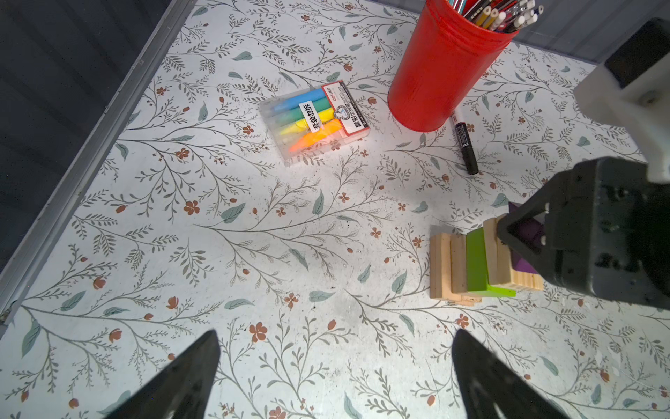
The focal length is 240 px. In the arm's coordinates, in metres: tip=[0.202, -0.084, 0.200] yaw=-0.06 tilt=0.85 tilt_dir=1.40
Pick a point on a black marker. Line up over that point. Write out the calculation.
Black marker: pixel (463, 145)
Where the gripper would land: (312, 322)
Offset right in the picture: about 0.231 m
Offset up in the picture: about 0.236 m
Picture right, in the arm's axes = (cos(yaw), sin(yaw)) = (cos(-0.06), sin(-0.06)) = (0.998, -0.060)
Picture up, in the arm's axes = (-sin(yaw), cos(yaw)) = (0.060, 0.998)
Move = offset right * picture right + offset up * picture up = 0.231 * (0.998, -0.060) + 0.236 * (0.060, 0.998) = (0.245, 0.222) m
Target = tip + move = (0.202, -0.084) + (0.245, 0.222) = (0.447, 0.138) m
Length of the move = sqrt(0.245^2 + 0.222^2) = 0.331 m
Lined up before the move (within 0.02 m)? 0.331 >= 0.02, so no
